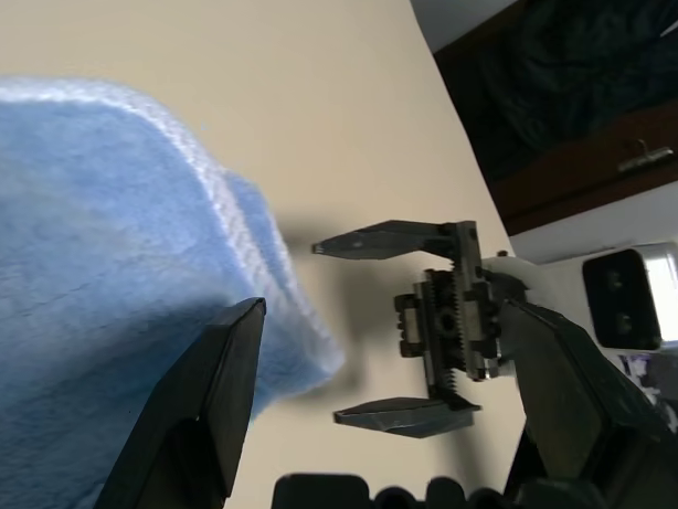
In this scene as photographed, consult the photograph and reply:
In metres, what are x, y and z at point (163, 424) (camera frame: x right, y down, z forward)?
(-0.029, 0.028, 0.072)

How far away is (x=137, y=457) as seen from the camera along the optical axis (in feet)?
0.219

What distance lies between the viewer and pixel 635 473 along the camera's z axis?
69 millimetres

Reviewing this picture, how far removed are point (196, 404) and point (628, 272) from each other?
17.2 cm

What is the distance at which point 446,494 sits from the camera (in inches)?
2.47

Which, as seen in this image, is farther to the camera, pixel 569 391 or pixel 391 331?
pixel 391 331

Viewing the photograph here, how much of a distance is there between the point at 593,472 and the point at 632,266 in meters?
0.126

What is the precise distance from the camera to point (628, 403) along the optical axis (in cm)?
7.3

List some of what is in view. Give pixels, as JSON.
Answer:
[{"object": "towel", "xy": [101, 265]}]

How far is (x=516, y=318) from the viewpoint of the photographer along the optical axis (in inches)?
4.37

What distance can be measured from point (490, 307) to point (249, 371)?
14.1cm

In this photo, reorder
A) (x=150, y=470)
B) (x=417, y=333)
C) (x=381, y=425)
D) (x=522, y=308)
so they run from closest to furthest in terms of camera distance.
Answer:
(x=150, y=470), (x=522, y=308), (x=381, y=425), (x=417, y=333)

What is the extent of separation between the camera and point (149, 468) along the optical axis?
0.213 ft

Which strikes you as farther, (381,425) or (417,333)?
(417,333)

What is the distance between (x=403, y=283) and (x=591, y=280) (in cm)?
15.6

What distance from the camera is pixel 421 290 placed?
23.8 cm

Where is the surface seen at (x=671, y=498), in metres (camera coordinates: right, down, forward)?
(0.048, 0.035, 0.063)

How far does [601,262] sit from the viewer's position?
0.188 meters
